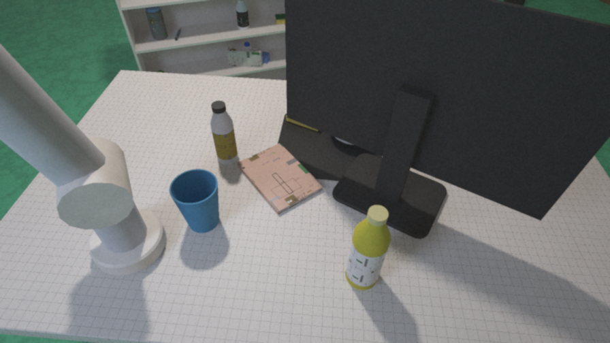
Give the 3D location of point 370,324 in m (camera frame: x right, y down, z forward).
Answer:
(0.111, 0.260, 0.621)

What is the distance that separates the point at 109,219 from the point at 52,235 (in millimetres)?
251

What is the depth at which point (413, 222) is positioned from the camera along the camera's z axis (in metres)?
0.756

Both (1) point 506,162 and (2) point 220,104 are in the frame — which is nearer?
(1) point 506,162

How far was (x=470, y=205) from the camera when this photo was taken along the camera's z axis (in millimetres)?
803

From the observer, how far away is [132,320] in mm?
617

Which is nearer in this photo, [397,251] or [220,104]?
[397,251]

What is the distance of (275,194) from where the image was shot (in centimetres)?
79.8

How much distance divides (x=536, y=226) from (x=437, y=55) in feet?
1.486

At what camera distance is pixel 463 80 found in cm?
57.0

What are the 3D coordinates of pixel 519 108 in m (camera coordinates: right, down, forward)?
(0.322, -0.095, 0.551)

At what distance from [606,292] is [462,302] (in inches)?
10.69

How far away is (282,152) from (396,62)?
1.224 feet

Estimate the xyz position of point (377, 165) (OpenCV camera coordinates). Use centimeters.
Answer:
(17.2, -1.5, 86.9)

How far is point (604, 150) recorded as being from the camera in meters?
1.911

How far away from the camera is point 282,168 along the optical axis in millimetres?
854

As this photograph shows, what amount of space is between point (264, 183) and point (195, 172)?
0.542ft

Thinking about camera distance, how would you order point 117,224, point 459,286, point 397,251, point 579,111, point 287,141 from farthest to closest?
point 287,141 → point 397,251 → point 459,286 → point 117,224 → point 579,111

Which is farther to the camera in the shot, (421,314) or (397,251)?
(397,251)

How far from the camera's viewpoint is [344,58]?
25.95 inches

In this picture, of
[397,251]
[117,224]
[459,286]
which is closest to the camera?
[117,224]

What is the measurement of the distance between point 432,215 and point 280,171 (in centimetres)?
34.7

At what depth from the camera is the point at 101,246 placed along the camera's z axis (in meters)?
0.675
